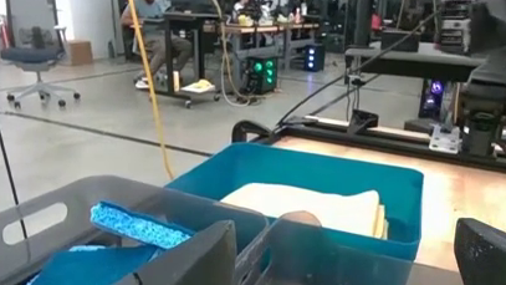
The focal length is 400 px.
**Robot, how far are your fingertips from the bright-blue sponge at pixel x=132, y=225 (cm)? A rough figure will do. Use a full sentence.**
From the fingertips, the distance to the bright-blue sponge at pixel x=132, y=225 comes to 23 cm.

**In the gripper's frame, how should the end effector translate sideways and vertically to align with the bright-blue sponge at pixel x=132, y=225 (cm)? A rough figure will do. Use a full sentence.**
The alignment correction needed for the bright-blue sponge at pixel x=132, y=225 in the gripper frame is 14 cm to the left and 9 cm down.

